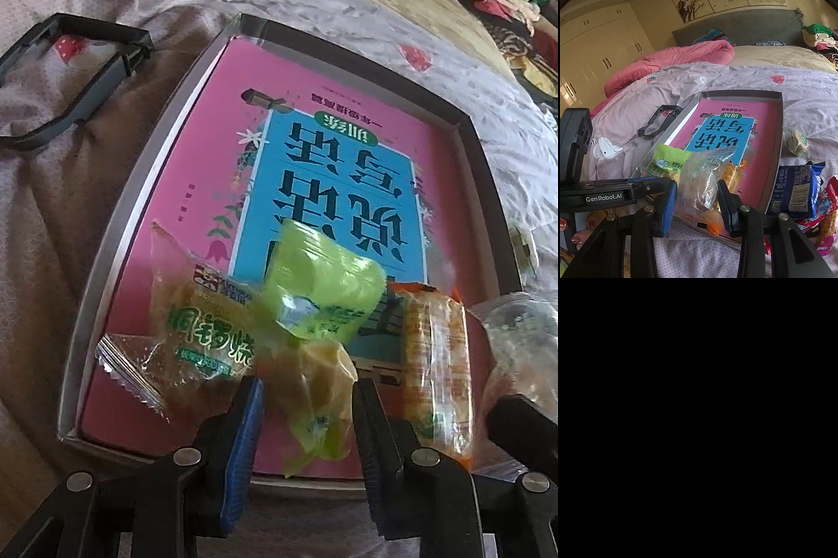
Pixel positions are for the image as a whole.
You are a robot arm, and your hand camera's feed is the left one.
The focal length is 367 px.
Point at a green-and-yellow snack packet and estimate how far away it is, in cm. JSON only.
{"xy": [320, 296], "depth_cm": 12.2}
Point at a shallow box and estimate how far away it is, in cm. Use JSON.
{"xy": [131, 219], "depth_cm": 14.4}
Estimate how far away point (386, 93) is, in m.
0.28
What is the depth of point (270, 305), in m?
0.12
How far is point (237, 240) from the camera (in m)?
0.17
